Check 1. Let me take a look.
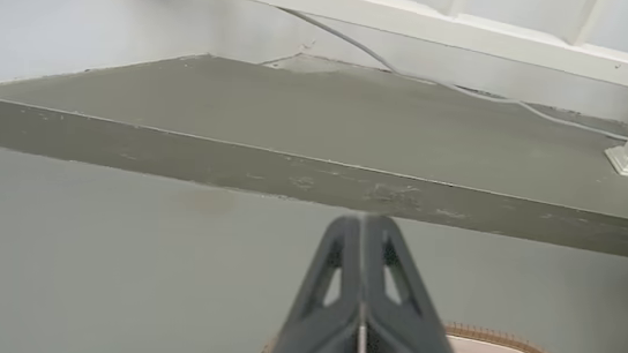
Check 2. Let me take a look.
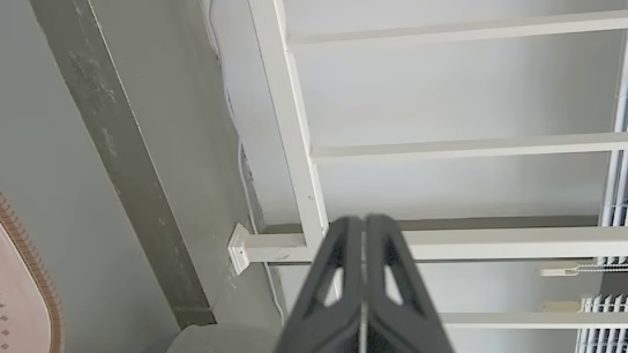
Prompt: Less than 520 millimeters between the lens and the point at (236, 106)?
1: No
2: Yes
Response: 1

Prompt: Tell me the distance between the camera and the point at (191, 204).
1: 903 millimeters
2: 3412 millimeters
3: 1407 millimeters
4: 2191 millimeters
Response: 1

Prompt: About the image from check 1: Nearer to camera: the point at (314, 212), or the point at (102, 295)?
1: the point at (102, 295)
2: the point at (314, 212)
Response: 1

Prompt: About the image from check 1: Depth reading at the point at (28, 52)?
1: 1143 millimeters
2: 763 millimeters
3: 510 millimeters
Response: 2

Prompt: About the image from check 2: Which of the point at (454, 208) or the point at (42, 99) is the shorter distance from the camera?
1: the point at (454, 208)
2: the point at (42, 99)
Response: 2

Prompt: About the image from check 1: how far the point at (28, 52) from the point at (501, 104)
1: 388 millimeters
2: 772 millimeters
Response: 2

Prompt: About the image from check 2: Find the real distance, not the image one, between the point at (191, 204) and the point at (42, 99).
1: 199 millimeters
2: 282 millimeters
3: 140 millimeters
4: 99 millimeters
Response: 2

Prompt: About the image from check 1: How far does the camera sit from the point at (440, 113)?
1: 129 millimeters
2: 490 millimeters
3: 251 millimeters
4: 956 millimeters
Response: 4

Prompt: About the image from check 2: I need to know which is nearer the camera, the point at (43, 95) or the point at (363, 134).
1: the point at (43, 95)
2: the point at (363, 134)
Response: 1

